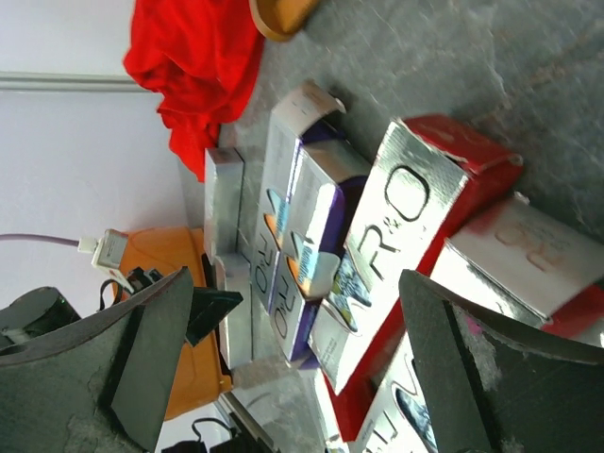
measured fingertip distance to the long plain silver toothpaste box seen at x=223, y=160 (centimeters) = 33
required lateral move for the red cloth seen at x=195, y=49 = left
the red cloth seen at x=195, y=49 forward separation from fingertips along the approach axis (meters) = 0.34
